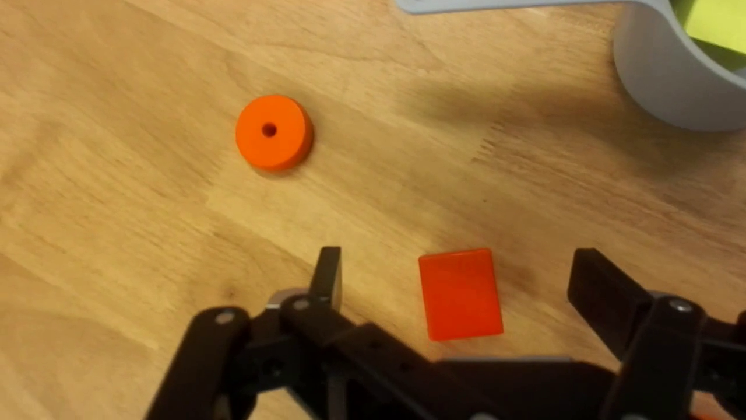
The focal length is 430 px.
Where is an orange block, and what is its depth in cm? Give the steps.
Location: (457, 273)
Opposite edges: (454, 252), (466, 337)
Span in pixels = sqrt((466 - 454)^2 + (337 - 252)^2) = 86 px
Physical span ≈ 3.2 cm
Depth = focal length * physical span / span in pixels = 430 * 3.2 / 86 = 16.0 cm
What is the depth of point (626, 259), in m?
0.183
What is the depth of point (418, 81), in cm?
20.4
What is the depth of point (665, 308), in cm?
11.3
